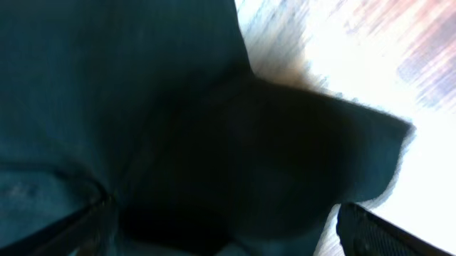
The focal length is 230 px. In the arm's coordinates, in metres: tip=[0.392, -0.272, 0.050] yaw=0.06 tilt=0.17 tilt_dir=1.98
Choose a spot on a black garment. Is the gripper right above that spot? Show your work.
Black garment: pixel (224, 152)
Going straight down, the gripper lands at: (232, 157)
Error right in the picture: about -0.005 m
Error up in the picture: about 0.003 m
Picture right, in the arm's axes = (cos(yaw), sin(yaw)) = (cos(0.06), sin(0.06)) = (0.998, 0.060)
Picture up, in the arm's axes = (-sin(yaw), cos(yaw)) = (-0.060, 0.998)
Move = error right * picture right + error up * picture up = -0.005 * (0.998, 0.060) + 0.003 * (-0.060, 0.998) = (-0.005, 0.003) m
Target = tip + move = (0.392, -0.272) + (-0.005, 0.003) = (0.387, -0.269) m
Length of the move = sqrt((-0.005)^2 + 0.003^2) = 0.006 m
Lined up (within 0.02 m)? 0.006 < 0.02, so yes
